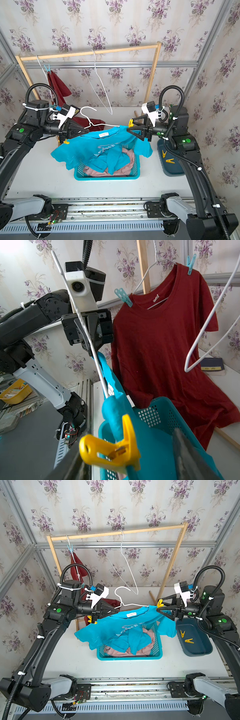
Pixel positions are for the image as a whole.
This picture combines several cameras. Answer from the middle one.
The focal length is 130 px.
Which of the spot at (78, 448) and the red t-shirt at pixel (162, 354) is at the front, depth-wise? spot at (78, 448)
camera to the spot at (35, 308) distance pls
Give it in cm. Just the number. 35.4
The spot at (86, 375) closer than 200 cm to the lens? yes
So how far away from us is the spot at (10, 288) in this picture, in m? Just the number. 0.648
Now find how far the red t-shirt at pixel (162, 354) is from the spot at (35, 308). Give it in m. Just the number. 0.383
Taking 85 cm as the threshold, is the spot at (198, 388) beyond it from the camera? no
